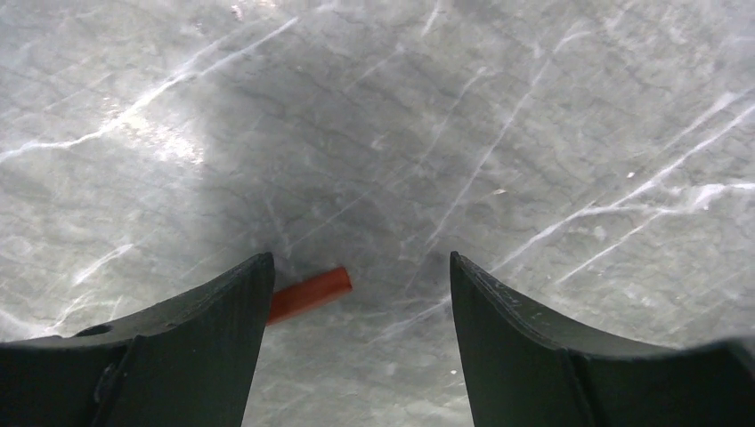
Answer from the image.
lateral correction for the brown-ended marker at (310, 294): left
